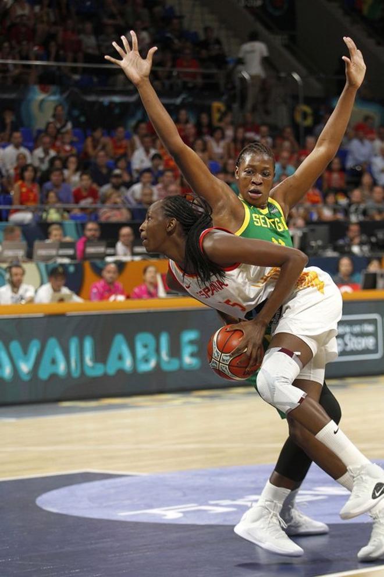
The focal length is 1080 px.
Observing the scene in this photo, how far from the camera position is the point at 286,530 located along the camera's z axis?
17.9ft

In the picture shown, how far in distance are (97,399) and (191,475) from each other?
4.96 metres

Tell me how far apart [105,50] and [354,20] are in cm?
923

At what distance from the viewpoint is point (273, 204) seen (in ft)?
17.8

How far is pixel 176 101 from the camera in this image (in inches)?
760

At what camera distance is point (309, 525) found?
5.42 meters

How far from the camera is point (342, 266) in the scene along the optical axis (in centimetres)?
1487

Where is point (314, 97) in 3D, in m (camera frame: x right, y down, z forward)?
(2.53, -3.94, 22.23)

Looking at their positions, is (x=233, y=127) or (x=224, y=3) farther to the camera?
(x=224, y=3)

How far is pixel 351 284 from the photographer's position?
48.3 ft

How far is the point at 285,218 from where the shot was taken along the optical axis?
218 inches

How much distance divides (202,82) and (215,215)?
1576 cm

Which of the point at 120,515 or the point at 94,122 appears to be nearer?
the point at 120,515

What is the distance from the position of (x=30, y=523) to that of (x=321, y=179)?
15.2 metres

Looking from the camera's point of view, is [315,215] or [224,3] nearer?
[315,215]

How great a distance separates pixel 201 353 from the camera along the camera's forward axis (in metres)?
12.8

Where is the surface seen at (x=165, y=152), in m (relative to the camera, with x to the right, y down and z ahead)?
(-0.45, -2.30, 18.22)

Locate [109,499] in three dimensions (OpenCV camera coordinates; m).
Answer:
(-0.50, 1.27, 6.48)

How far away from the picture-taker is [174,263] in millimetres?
5109

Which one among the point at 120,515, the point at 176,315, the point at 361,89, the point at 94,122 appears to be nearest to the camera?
the point at 120,515

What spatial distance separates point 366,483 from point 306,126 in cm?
1754

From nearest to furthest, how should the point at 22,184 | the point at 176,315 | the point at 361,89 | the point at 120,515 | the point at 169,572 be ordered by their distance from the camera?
the point at 169,572
the point at 120,515
the point at 176,315
the point at 22,184
the point at 361,89

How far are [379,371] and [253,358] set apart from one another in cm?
955
